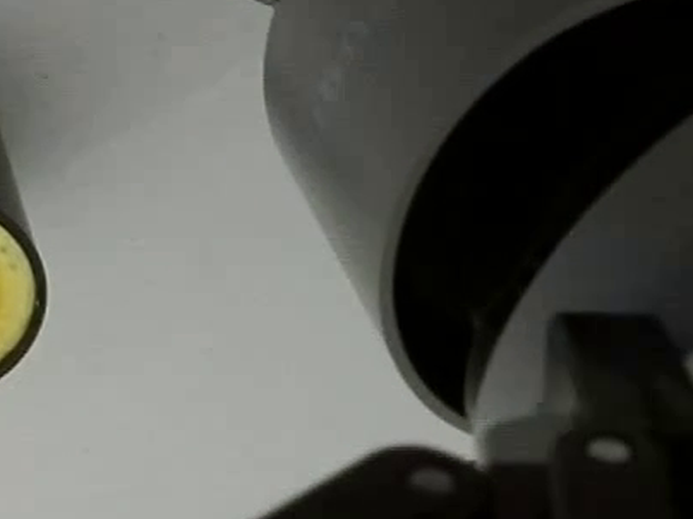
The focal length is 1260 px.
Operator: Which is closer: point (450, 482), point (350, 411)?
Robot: point (450, 482)
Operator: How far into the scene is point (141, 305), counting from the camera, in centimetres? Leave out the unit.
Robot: 57.6
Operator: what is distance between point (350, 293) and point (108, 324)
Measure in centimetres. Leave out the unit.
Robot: 11.5
